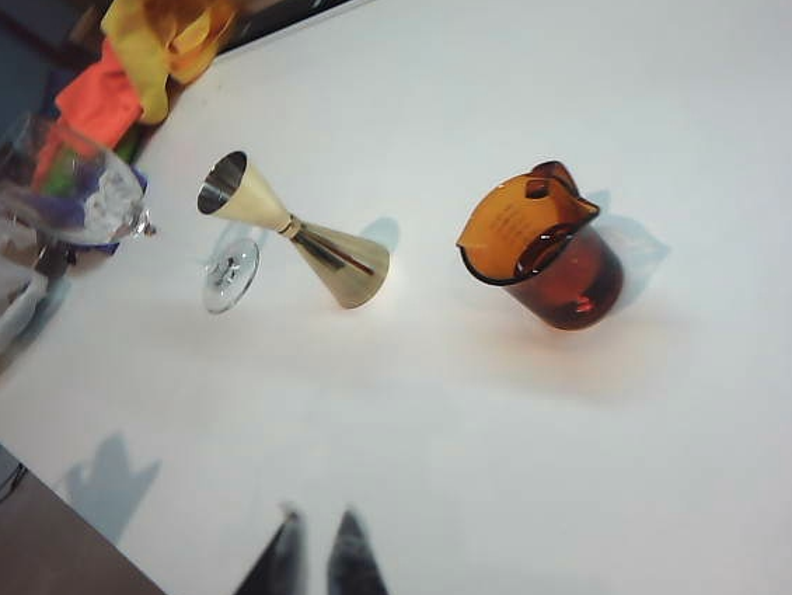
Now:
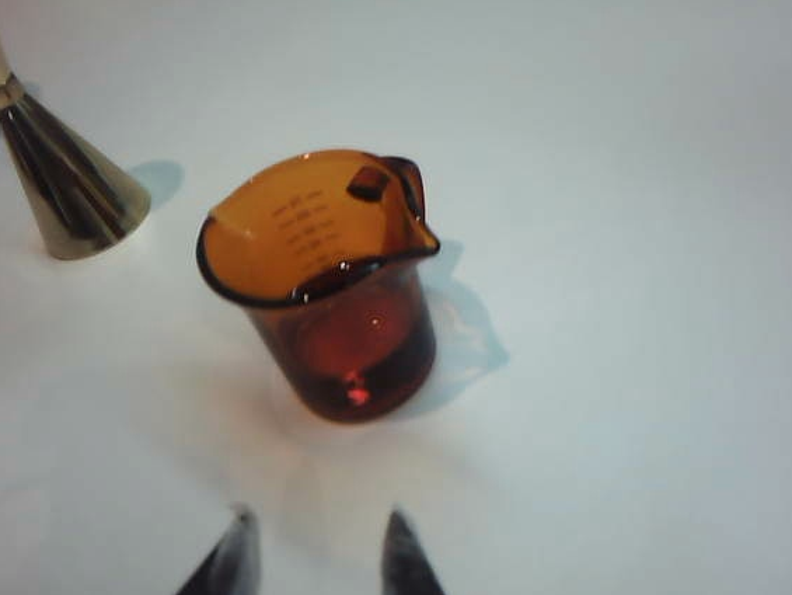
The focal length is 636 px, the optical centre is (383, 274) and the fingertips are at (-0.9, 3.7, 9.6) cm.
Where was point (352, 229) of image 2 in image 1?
[537, 217]
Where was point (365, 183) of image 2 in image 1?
[534, 189]
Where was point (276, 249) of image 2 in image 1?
[499, 246]
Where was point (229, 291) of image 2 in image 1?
[493, 281]
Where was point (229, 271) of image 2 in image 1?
[488, 271]
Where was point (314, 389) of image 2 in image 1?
[557, 315]
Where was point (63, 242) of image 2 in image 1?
[354, 295]
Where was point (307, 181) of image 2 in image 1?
[502, 202]
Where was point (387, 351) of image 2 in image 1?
[592, 275]
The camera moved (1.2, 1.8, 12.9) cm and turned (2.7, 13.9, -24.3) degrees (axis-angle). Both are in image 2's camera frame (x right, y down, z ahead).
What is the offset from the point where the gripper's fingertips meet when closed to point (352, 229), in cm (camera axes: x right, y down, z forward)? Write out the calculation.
Match in image 1: (537, 217)
Lens distortion: small
Corrected for the turn = (537, 217) rotated by (-2.7, -13.9, 24.3) degrees = (387, 282)
Parallax in y = 282 - 229 = 53 px
Pixels from centre = 282 - 274 = 8 px
Depth = (focal length * move down - pixels from centre * move ahead) / parallax = (636 * 1.8 - 8 * 12.9) / 53 = (1144.8 - 103.2) / 53 = 1041.6 / 53 = 19.7 cm
Right of the camera = (x - centre x) * depth / focal length = (352 - 383) * 19.7 / 636 = -1.0 cm
Down from the camera = (y - centre y) * depth / focal length = (229 - 274) * 19.7 / 636 = -1.4 cm
From the fingertips = (right, down, depth) - fingertips = (-1.0, -1.4, 19.7) - (-0.9, 3.7, 9.6) = (-0.1, -5.1, 10.1) cm
Between the fingers? no
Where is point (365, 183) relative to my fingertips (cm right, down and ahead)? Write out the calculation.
Match in image 1: (534, 189)
Lens distortion: small
Corrected for the turn = (534, 189) rotated by (-2.7, -13.9, 24.3) degrees = (396, 256)
Parallax in y = 256 - 183 = 73 px
Pixels from centre = 256 - 274 = -18 px
Depth = (focal length * move down - pixels from centre * move ahead) / parallax = (636 * 1.8 - (-18) * 12.9) / 73 = (1144.8 - (-232.2)) / 73 = 1377 / 73 = 18.9 cm
Right of the camera = (x - centre x) * depth / focal length = (365 - 383) * 18.9 / 636 = -0.5 cm
Down from the camera = (y - centre y) * depth / focal length = (183 - 274) * 18.9 / 636 = -2.7 cm
From the fingertips = (right, down, depth) - fingertips = (-0.5, -2.7, 18.9) - (-0.9, 3.7, 9.6) = (0.4, -6.4, 9.3) cm
Between the fingers? no
